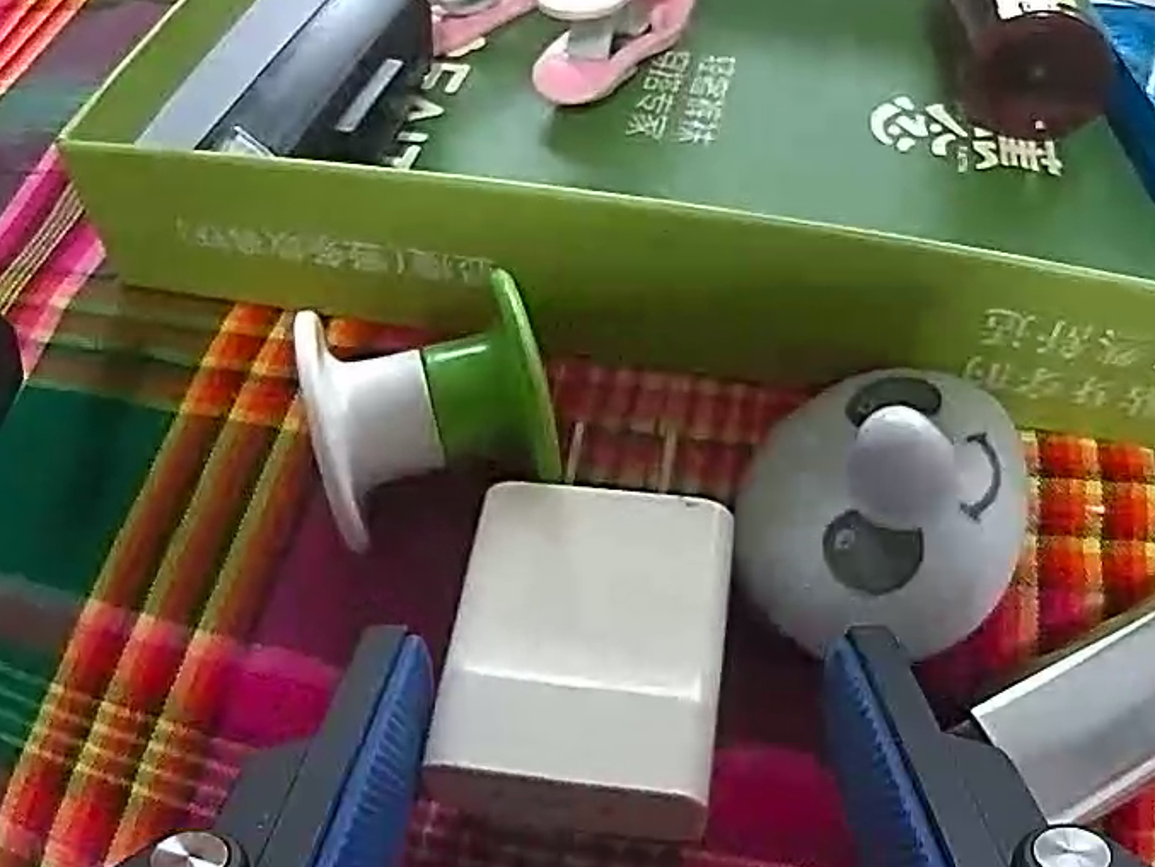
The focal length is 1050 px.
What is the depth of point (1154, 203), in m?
0.19
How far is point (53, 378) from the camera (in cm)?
17.3
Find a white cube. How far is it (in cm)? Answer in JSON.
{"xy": [584, 657], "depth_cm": 11.7}
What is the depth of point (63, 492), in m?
0.16
